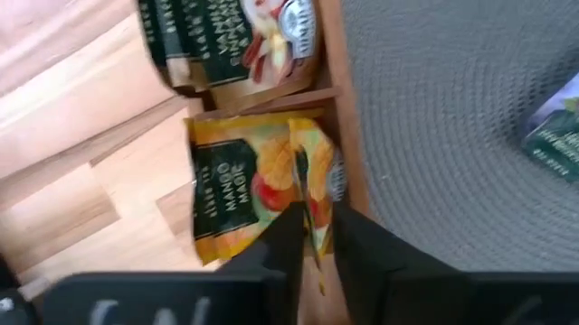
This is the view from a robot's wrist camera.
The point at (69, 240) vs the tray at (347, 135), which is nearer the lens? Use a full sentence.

Comparing how far the point at (69, 240) and the tray at (347, 135) are from the camera, the nearer is the tray at (347, 135).

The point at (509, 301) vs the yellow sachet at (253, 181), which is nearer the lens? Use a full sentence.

Comparing how far the point at (509, 301) and the yellow sachet at (253, 181) are from the camera, the nearer is the point at (509, 301).

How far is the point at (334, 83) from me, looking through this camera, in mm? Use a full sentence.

The distance between the lens and the point at (334, 83) is 127 millimetres.

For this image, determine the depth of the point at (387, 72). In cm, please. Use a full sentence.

In camera coordinates, the point at (387, 72) has a depth of 17.3 centimetres.

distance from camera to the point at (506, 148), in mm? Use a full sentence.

From the viewpoint of this photo, the point at (506, 148) is 172 millimetres away.

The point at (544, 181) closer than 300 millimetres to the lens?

Yes

